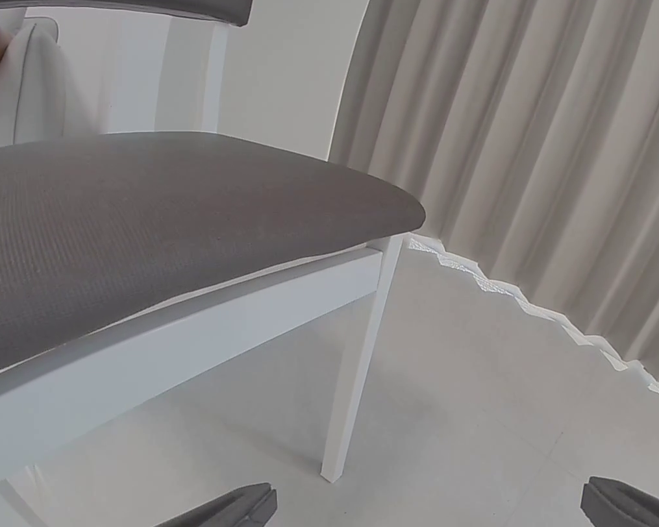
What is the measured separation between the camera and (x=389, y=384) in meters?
0.715

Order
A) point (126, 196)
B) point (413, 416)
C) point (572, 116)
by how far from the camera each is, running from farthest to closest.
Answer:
point (572, 116)
point (413, 416)
point (126, 196)

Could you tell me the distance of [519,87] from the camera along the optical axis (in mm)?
1169

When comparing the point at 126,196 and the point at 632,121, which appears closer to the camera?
the point at 126,196

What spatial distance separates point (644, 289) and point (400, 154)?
1268mm

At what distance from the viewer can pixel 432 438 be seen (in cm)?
57.9

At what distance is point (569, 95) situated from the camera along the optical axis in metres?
0.986

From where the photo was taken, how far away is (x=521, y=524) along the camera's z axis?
400mm

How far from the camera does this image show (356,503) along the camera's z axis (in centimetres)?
45.0

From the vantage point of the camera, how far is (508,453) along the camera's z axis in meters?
0.547

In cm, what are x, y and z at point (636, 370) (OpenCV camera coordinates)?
(111.9, 36.9, 86.4)

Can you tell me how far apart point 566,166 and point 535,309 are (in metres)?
0.596

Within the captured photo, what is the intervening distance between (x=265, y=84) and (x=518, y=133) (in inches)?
48.06

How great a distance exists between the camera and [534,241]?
121.7cm

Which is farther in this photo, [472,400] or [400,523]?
[472,400]

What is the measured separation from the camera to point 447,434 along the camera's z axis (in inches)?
23.25

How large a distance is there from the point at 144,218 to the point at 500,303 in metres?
1.283

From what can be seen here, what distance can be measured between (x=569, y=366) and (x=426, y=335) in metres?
0.498

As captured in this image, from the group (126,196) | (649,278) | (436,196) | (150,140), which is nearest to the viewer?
(126,196)

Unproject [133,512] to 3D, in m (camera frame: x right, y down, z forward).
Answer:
(-0.311, 0.336, 0.394)

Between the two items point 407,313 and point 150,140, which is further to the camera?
point 407,313

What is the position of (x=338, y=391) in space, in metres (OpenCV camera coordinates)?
(0.007, 0.164, 0.420)

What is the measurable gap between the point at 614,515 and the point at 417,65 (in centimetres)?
187.2
